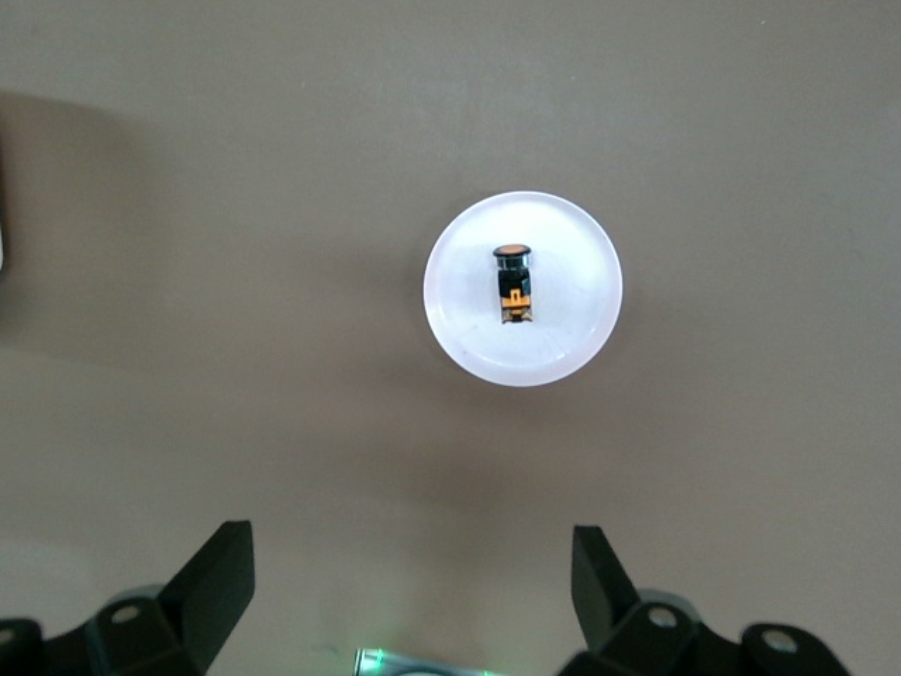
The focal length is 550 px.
Q1. Estimate the straight-line distance from the gripper tips to the plate at (x=575, y=303). [centimeters]
A1. 38.8 cm.

